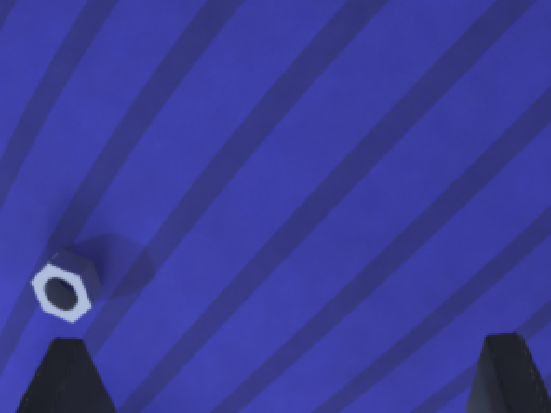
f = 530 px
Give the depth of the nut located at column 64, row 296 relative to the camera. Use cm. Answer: 16.8
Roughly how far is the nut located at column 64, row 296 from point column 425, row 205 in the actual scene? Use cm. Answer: 11.9
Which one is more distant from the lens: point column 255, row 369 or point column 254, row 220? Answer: point column 255, row 369
